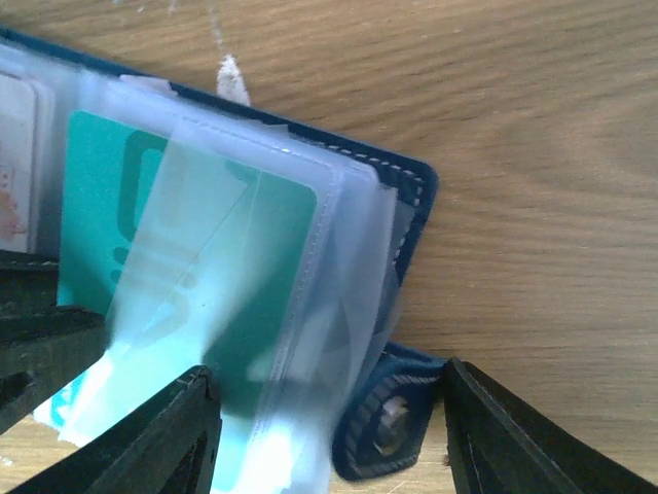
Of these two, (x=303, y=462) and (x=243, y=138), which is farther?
(x=303, y=462)

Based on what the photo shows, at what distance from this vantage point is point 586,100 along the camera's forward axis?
78 millimetres

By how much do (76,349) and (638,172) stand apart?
0.12 meters

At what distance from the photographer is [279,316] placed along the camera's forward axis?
0.280ft

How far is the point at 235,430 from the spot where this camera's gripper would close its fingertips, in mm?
26

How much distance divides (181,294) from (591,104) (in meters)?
0.09

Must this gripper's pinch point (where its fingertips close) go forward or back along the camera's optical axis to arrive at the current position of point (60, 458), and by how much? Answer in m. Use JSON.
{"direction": "forward", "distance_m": 0.029}

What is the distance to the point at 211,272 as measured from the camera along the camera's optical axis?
0.09 meters

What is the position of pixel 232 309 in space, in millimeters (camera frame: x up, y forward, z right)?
(-13, 87, -21)

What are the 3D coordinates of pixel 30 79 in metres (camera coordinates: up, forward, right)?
(0.038, 0.090, -0.068)

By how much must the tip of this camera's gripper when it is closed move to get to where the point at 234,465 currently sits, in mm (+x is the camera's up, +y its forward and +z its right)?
(-21, 4, -24)

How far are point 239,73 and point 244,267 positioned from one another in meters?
0.04

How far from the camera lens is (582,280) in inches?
3.38

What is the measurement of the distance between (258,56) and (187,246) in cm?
4.4

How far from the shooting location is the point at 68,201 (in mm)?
87

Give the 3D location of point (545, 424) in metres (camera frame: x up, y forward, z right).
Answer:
(-0.028, 0.064, 0.035)

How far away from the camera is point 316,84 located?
8.6 cm

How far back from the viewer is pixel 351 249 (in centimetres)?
8.0

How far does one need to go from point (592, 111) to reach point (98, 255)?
0.354ft

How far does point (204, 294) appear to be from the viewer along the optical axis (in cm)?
8.7

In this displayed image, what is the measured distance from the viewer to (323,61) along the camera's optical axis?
0.08m

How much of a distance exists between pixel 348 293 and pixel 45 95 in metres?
0.08

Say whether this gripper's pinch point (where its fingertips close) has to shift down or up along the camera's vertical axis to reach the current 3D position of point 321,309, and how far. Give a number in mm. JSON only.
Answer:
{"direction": "up", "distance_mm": 20}
